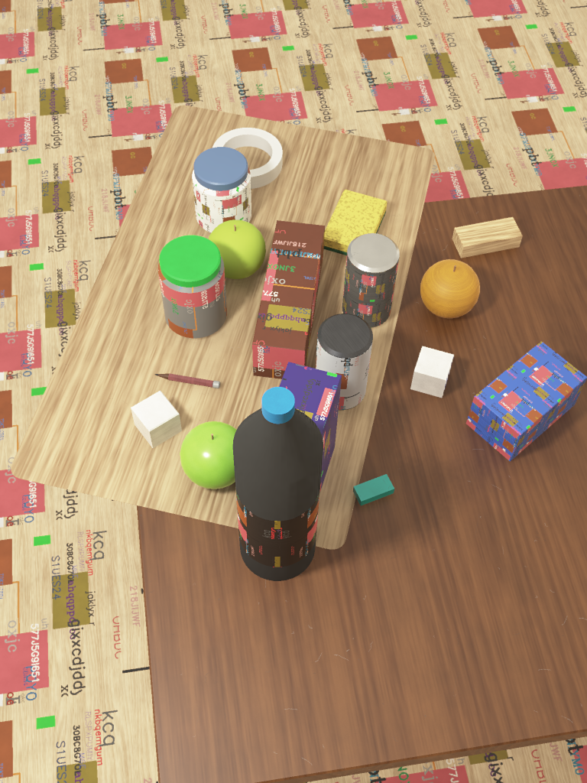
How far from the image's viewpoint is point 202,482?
1154 millimetres

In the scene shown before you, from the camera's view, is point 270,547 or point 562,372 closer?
point 270,547

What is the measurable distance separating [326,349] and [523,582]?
1.153ft

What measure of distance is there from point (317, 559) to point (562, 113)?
185.1 cm

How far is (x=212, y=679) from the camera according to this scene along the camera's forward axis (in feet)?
3.506

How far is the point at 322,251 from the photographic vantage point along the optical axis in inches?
53.97

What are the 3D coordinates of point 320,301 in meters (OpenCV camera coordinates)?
(0.037, -0.123, 1.357)

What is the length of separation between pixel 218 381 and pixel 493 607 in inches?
17.32

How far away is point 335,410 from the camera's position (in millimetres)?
1123

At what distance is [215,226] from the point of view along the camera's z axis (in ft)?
4.600

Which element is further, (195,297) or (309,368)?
(195,297)

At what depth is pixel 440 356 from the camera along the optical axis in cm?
125.8

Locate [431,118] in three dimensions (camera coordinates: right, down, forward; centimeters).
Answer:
(36.0, -71.3, 258.5)

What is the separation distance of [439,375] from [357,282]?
0.158m

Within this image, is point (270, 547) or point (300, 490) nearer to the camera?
point (300, 490)

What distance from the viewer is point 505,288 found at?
137.5cm

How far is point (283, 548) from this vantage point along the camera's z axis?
1059mm
